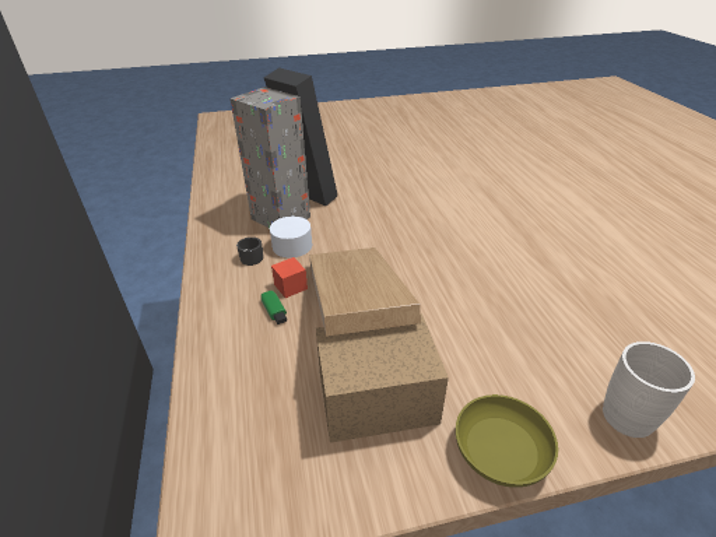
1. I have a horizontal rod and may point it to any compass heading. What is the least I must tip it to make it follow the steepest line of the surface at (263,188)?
~90°.
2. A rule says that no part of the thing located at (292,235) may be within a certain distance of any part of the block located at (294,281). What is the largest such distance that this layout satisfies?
~4.0 cm.
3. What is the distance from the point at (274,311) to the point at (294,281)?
~4.7 cm.
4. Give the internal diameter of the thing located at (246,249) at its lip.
~2.7 cm.
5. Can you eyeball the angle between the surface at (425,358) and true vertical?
~90°.
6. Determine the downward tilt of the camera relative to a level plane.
~38°.
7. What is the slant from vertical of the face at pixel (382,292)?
~69°.
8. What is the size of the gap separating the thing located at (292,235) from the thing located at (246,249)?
~1.5 cm.
